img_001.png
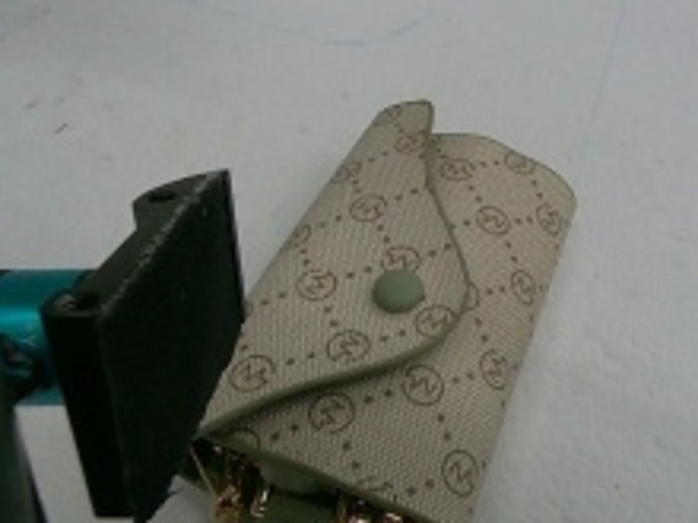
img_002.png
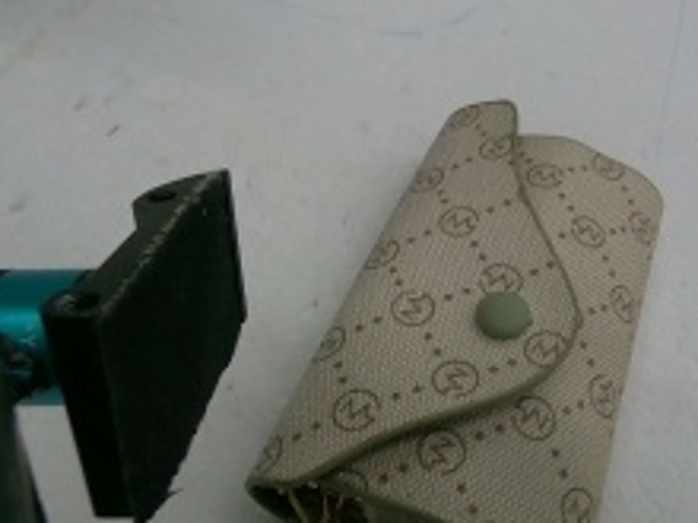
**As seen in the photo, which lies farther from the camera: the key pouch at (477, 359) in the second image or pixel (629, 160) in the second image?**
Pixel (629, 160) in the second image is further away.

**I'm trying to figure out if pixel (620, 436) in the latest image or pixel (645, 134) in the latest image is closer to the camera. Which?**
Closer: pixel (620, 436) in the latest image

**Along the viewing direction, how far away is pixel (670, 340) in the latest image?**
Its depth is about 16.4cm.

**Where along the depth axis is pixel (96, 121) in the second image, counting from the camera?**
The camera is 20.0cm from pixel (96, 121) in the second image.

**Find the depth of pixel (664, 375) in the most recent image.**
Depth: 15.8cm.

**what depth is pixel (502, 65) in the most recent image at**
It's about 22.4cm away.

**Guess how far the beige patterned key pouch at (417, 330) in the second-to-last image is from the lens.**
It's roughly 13.7cm from the lens.

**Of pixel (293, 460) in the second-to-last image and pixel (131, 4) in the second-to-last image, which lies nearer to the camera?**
Pixel (293, 460) in the second-to-last image is in front.

